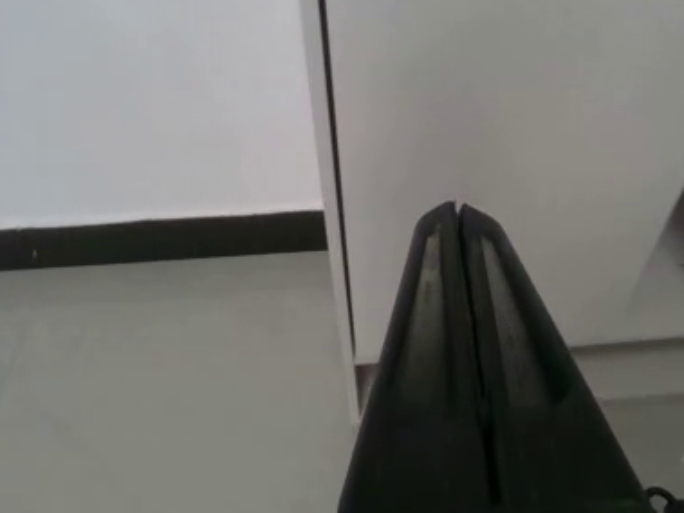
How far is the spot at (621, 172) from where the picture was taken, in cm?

Seen from the camera, the spot at (621, 172) lies at a depth of 41.1 cm.

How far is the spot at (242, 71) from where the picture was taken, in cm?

Seen from the camera, the spot at (242, 71) lies at a depth of 66.5 cm.

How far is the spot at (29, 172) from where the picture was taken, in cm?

Seen from the camera, the spot at (29, 172) lies at a depth of 75.8 cm.

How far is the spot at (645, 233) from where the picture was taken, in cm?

Seen from the camera, the spot at (645, 233) lies at a depth of 46.5 cm.

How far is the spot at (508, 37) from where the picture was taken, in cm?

Seen from the camera, the spot at (508, 37) lies at a depth of 33.1 cm.

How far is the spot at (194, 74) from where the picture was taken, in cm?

Seen from the camera, the spot at (194, 74) lies at a depth of 66.9 cm.

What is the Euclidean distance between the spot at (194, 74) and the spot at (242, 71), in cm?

The spot at (194, 74) and the spot at (242, 71) sit about 5.4 cm from each other.

